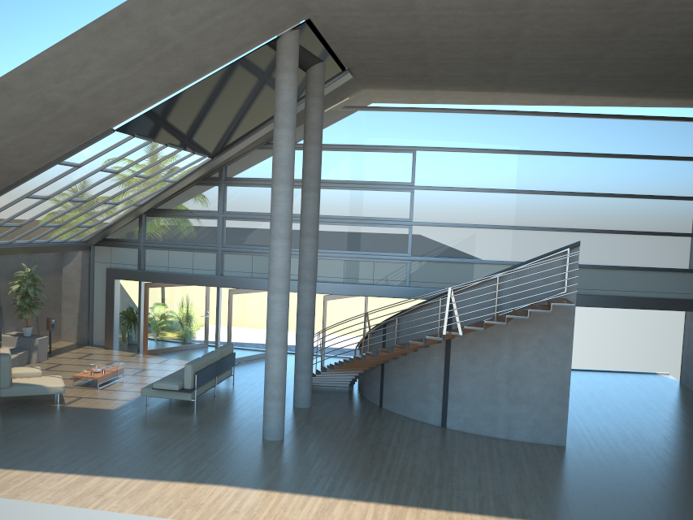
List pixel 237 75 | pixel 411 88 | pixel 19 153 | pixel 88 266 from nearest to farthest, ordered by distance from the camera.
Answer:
1. pixel 19 153
2. pixel 237 75
3. pixel 411 88
4. pixel 88 266

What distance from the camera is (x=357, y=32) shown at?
1278 centimetres

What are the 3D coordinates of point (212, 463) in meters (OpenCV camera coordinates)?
(-2.07, 3.14, 10.96)

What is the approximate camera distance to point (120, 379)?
16.2 m

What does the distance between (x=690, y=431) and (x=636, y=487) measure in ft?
13.6

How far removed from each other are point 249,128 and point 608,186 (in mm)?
8932

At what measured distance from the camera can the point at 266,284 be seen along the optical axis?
727 inches

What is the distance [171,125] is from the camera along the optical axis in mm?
13690

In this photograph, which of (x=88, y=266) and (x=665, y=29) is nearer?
(x=665, y=29)

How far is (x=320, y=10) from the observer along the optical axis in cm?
1155

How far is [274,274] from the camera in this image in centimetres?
1216

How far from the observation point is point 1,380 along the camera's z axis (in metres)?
13.4

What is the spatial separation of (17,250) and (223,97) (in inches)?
275

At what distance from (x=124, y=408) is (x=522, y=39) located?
10.1 m

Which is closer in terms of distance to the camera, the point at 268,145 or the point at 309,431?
the point at 309,431

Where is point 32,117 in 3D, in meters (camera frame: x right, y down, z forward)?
(-4.63, -2.10, 10.52)

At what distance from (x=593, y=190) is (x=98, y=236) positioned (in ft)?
42.5

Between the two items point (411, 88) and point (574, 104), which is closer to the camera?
point (411, 88)

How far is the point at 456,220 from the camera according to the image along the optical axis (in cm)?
1811

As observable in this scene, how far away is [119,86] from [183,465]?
5.86 meters

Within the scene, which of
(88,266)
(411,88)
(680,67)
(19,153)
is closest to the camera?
(19,153)

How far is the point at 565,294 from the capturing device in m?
11.5

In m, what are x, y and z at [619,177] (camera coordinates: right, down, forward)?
(6.74, -2.03, 18.12)
